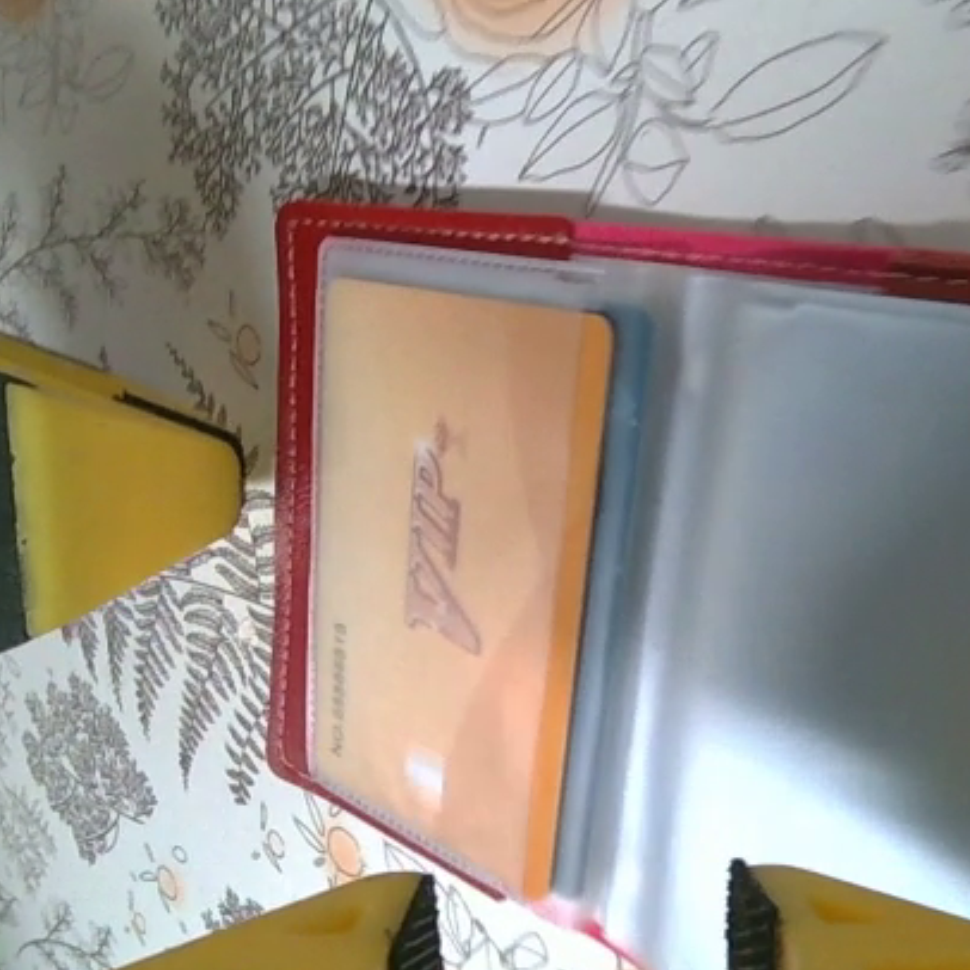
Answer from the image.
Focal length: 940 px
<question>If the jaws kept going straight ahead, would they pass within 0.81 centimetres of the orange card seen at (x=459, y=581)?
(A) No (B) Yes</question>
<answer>(A) No</answer>
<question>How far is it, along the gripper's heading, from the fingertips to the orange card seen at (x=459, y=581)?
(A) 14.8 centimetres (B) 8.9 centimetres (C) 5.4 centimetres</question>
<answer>(C) 5.4 centimetres</answer>
